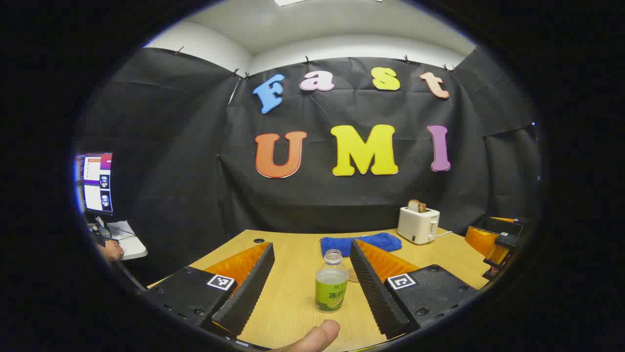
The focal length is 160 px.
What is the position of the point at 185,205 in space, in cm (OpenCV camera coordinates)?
(-63.9, 15.8, 57.2)

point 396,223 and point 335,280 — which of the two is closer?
point 335,280

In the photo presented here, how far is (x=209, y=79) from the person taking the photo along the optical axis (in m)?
0.647

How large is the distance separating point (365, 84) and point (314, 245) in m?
0.973

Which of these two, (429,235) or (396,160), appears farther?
(396,160)

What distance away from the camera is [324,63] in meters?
0.765

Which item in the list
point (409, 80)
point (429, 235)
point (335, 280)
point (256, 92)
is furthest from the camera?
point (256, 92)

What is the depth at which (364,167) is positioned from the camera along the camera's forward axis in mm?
688

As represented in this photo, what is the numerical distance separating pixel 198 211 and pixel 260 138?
0.576 m

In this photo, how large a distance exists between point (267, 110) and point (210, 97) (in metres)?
0.421

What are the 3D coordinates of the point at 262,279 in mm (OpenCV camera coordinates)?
(-40, 93, 95)

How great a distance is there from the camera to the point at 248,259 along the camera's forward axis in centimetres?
10.5

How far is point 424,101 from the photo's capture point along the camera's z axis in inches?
23.41

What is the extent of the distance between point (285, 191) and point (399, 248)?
0.589 m

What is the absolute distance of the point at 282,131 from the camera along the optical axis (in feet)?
2.585

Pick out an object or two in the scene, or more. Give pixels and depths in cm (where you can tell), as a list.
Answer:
- white toaster [418,224]: 48.2 cm
- counter [292,298]
- blue towel [383,242]: 52.5 cm
- uncapped water bottle [331,282]

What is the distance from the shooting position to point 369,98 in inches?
27.34

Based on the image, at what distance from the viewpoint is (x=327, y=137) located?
2.388ft
